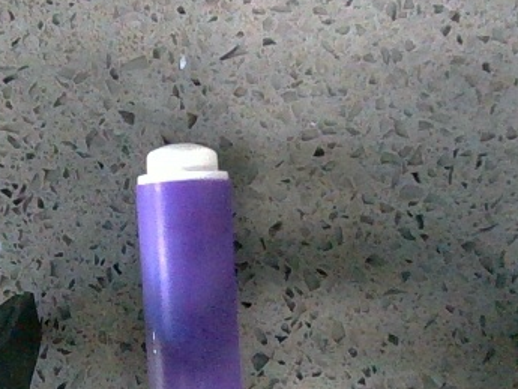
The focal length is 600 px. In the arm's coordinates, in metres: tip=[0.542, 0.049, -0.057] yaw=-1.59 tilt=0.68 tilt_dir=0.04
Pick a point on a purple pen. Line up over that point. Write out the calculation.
Purple pen: at (185, 221)
Where the gripper would land: (272, 319)
Offset right in the image ≈ -0.014 m
Offset up in the image ≈ 0.016 m
Image right, in the arm's axes = (cos(yaw), sin(yaw)) = (cos(-1.59), sin(-1.59)) = (-0.019, -1.000)
Image up, in the arm's axes = (-sin(yaw), cos(yaw)) = (1.000, -0.019)
Move = offset right × image right + offset up × image up = -0.014 × (-0.019, -1.000) + 0.016 × (1.000, -0.019) = (0.016, 0.014) m
New position = tip + move = (0.542, 0.049) + (0.016, 0.014) = (0.558, 0.063) m
Distance to move = √(0.016² + 0.014²) = 0.021 m
Already lined up (within 0.02 m)? 0.021 ≥ 0.02, so no
